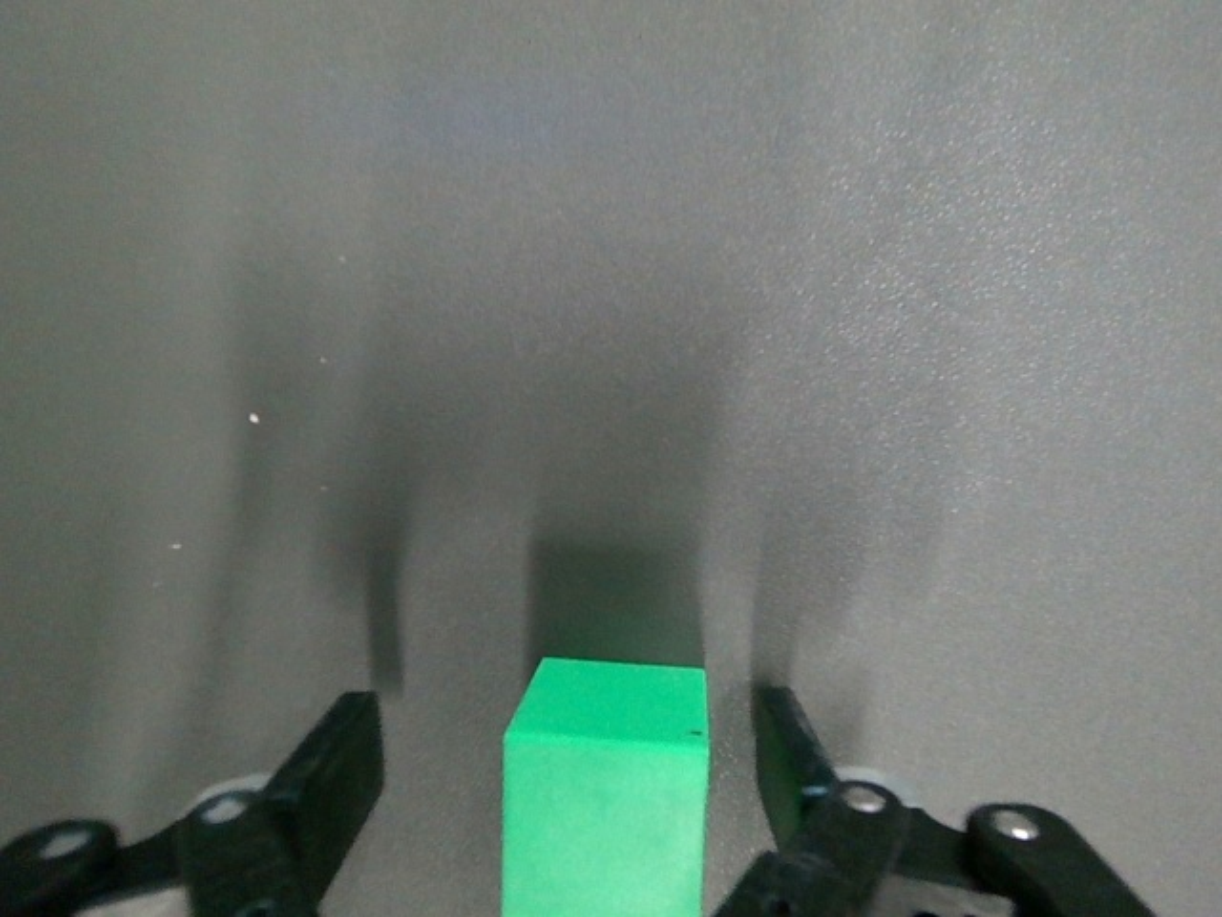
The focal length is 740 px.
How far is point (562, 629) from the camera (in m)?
0.157
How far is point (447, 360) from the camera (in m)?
0.152
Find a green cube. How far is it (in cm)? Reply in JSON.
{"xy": [608, 793], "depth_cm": 11.8}
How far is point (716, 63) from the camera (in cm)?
14.1
